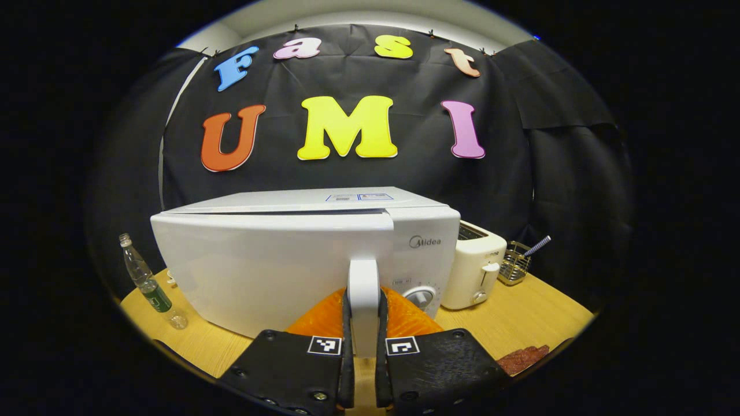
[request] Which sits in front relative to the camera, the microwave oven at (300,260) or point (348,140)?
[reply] microwave oven at (300,260)
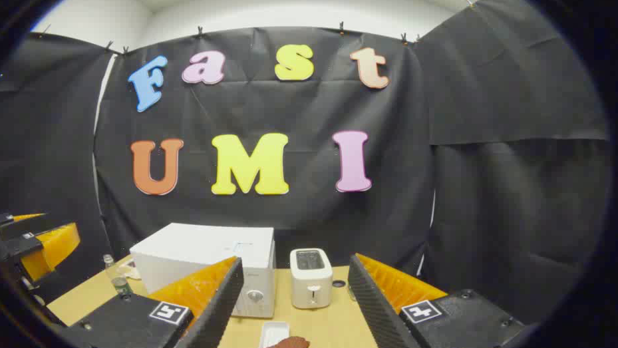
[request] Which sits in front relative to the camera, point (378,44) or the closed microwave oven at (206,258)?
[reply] closed microwave oven at (206,258)
